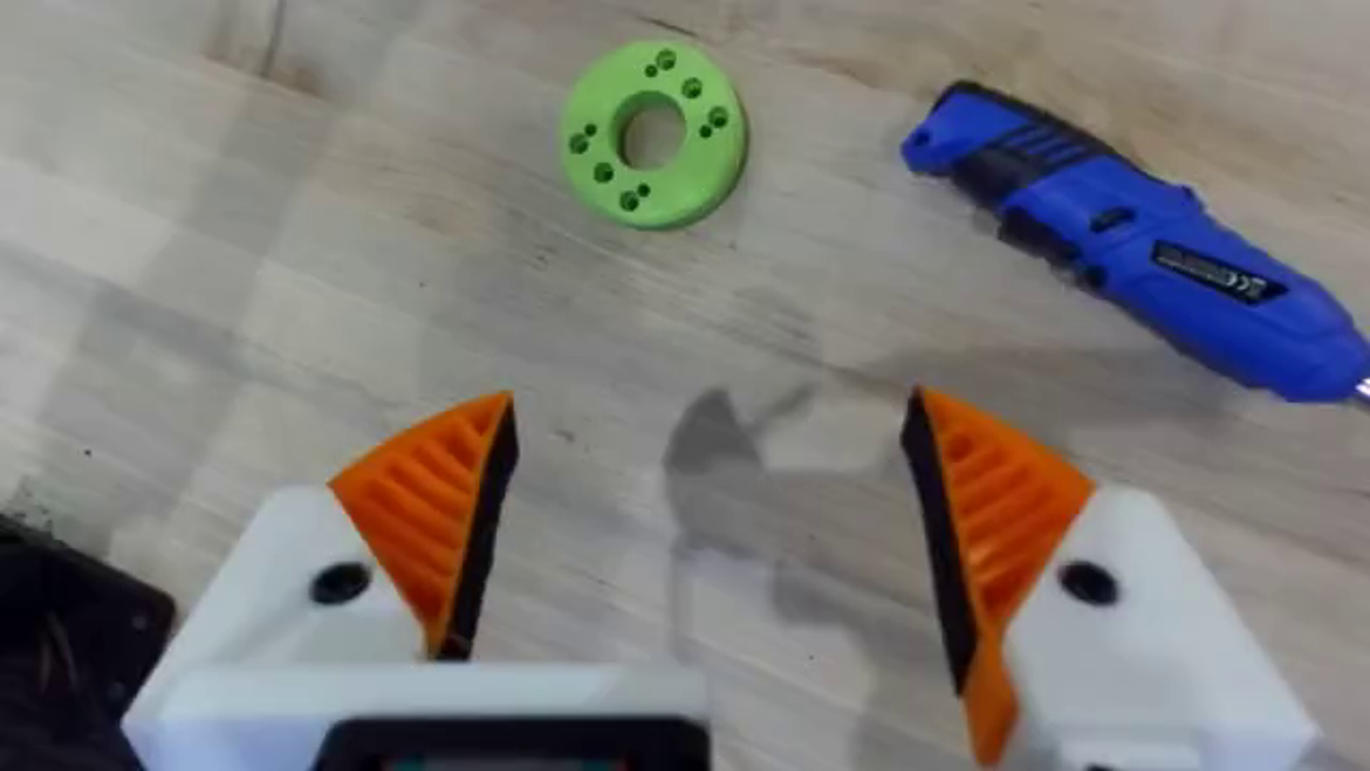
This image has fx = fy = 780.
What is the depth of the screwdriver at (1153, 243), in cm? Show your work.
True span ~ 5.1 cm
Endpoints: (1117, 302), (1187, 190)
Span in the image = sqrt((1187 - 1117)**2 + (302 - 190)**2) = 132 px
Distance = focal length * true span / span in the image = 780 * 5.1 / 132 = 30.1 cm
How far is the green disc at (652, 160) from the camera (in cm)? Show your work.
True span ~ 8.9 cm
Endpoints: (652, 41), (652, 228)
Span in the image = 228 - 41 = 187 px
Distance = focal length * true span / span in the image = 780 * 8.9 / 187 = 37.1 cm
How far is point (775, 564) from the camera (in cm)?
38.1
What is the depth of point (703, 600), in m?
0.387
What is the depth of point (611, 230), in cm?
39.6
